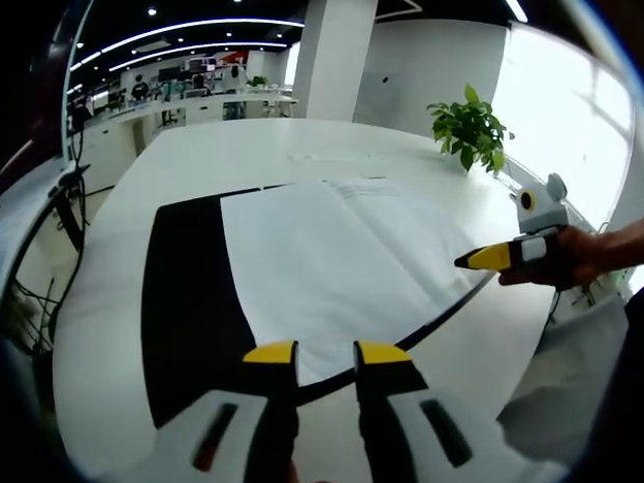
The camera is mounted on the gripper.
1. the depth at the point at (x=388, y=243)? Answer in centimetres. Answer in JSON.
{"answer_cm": 27.9}
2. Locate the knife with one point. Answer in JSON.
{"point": null}
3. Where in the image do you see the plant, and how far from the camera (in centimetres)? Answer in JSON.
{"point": [470, 126], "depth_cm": 63.2}
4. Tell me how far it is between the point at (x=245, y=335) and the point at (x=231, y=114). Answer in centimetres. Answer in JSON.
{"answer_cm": 469.9}
